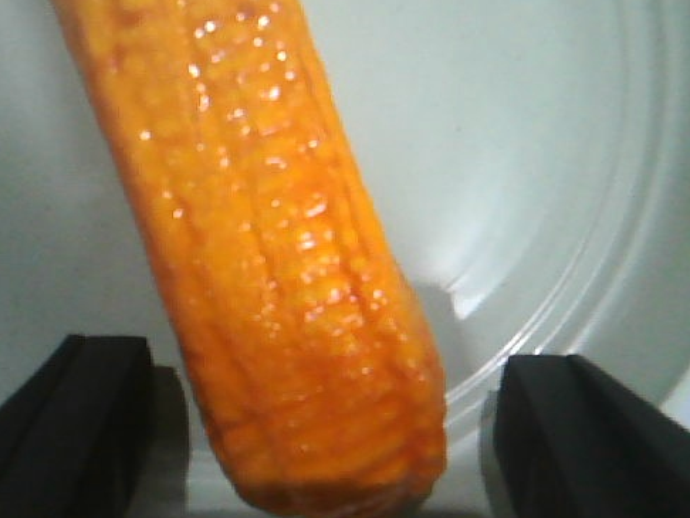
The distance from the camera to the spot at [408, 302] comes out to 10.8cm.
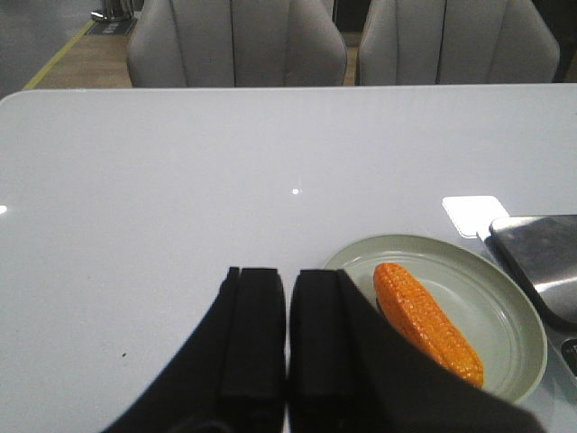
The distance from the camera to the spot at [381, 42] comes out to 106.7cm.
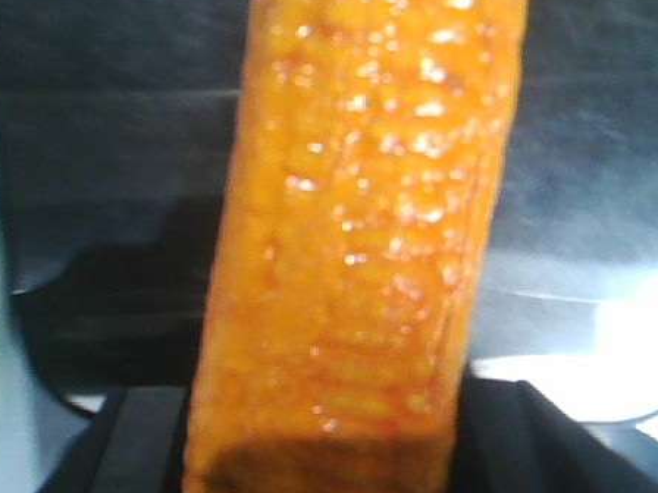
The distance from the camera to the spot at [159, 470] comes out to 9.1cm.
